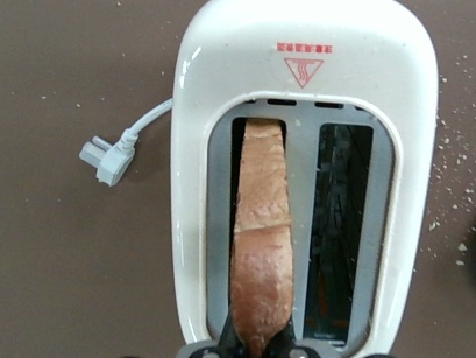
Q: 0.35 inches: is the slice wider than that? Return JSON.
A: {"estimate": true}
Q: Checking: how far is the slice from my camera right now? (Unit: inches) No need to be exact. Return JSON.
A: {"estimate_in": 6}
